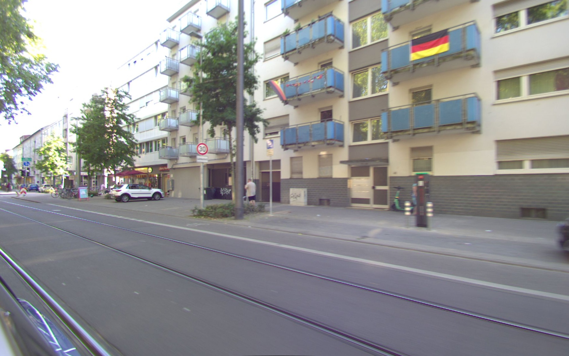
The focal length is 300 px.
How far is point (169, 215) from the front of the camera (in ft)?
49.0

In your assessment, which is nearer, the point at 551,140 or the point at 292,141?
the point at 551,140

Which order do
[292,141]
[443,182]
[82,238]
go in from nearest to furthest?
[82,238]
[443,182]
[292,141]

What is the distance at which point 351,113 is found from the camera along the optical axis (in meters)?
16.5

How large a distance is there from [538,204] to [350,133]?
8685mm

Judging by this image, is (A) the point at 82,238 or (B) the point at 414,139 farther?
(B) the point at 414,139

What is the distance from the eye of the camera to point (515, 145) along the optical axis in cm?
1161

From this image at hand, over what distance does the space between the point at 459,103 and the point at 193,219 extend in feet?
39.8

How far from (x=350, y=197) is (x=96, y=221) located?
1228 centimetres

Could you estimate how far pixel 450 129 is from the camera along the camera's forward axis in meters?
12.2

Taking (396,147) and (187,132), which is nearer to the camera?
(396,147)

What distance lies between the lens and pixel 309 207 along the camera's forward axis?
17.3 metres

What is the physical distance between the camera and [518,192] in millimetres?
11432

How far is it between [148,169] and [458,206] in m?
33.0

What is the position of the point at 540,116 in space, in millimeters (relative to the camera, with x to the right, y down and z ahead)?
(9734, -2199, 11057)

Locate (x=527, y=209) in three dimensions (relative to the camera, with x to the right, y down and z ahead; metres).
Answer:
(9.52, 1.23, 11.35)

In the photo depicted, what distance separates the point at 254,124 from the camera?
628 inches

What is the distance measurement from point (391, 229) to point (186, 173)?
22.5m

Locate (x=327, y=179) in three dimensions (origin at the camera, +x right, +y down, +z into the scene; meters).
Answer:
(2.77, 0.11, 17.33)

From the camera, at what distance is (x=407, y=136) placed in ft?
45.3

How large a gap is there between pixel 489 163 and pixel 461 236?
560 cm

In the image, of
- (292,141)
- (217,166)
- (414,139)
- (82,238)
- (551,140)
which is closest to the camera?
(82,238)

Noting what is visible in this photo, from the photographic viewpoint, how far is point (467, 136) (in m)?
12.6
